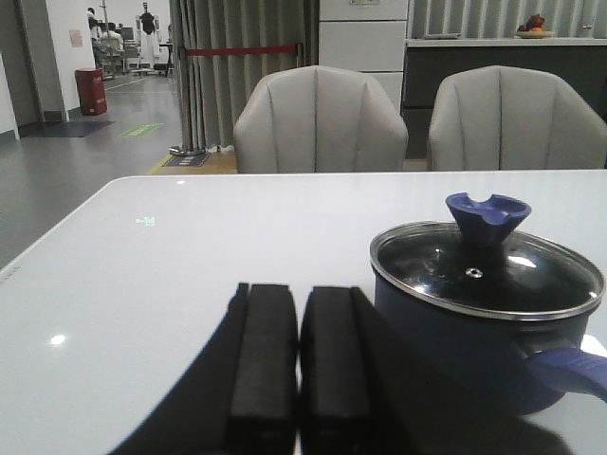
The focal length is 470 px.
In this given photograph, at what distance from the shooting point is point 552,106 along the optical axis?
1228mm

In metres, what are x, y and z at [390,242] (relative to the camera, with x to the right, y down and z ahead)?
(0.076, 0.030, 0.410)

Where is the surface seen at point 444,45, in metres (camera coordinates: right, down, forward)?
(0.778, -0.901, 2.609)

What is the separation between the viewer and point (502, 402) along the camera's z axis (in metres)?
0.329

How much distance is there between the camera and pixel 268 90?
1215 mm

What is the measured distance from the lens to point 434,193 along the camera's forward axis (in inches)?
31.56

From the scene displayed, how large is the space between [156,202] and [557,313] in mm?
625

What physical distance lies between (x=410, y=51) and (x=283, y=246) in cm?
229.5

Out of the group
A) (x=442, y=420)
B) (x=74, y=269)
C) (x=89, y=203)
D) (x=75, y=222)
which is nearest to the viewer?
(x=442, y=420)

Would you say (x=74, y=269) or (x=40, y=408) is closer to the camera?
(x=40, y=408)

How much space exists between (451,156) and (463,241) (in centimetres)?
88.7

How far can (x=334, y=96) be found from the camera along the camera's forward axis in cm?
124.8

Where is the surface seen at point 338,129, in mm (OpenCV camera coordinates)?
(91, -212, 1252)

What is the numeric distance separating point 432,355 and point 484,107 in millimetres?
1062

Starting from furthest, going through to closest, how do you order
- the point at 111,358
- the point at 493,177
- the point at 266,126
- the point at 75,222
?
the point at 266,126, the point at 493,177, the point at 75,222, the point at 111,358

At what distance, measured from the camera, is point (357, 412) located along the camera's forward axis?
81 millimetres

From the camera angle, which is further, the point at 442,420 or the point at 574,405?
the point at 574,405

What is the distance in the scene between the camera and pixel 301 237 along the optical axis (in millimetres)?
641

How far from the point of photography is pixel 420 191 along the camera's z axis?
0.818 metres

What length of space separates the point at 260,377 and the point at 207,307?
1.360ft

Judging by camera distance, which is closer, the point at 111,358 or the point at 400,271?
the point at 400,271

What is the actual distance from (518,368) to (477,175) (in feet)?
2.078

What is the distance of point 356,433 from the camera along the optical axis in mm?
80
